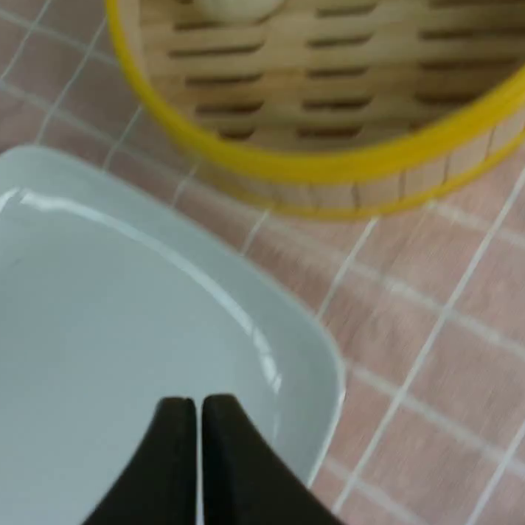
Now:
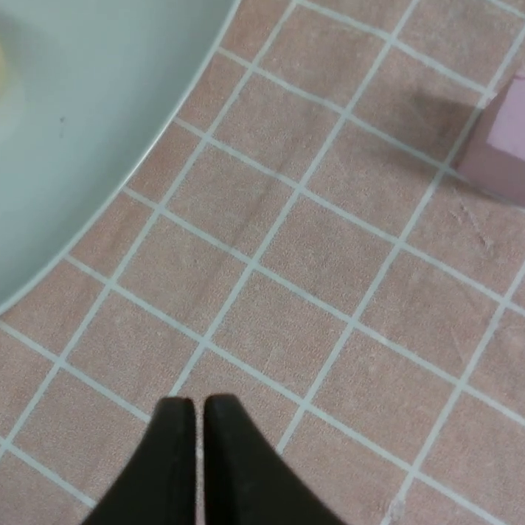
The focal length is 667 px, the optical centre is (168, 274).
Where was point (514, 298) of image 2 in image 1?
out of view
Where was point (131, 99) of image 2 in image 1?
hidden
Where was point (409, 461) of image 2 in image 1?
out of view
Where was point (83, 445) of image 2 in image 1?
out of view
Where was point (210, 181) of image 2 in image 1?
out of view
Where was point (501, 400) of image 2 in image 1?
out of view
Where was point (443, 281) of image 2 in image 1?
out of view
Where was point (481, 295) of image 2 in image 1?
out of view
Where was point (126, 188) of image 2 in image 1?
out of view
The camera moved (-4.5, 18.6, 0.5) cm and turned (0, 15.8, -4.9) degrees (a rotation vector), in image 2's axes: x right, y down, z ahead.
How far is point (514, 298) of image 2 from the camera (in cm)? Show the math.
Same point in image 1: out of view, so can't triangulate
Estimated depth ≈ 27.8 cm
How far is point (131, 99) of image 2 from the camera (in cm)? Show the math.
Same point in image 1: hidden, so can't triangulate
Estimated depth ≈ 30.1 cm
